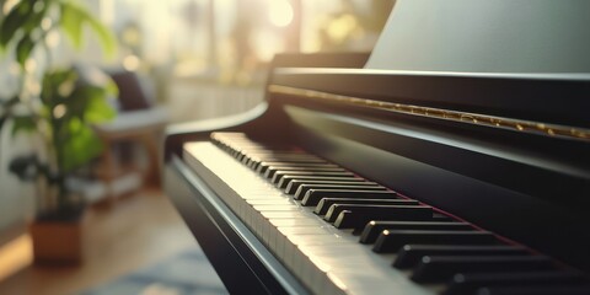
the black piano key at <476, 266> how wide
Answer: 0.9 centimeters
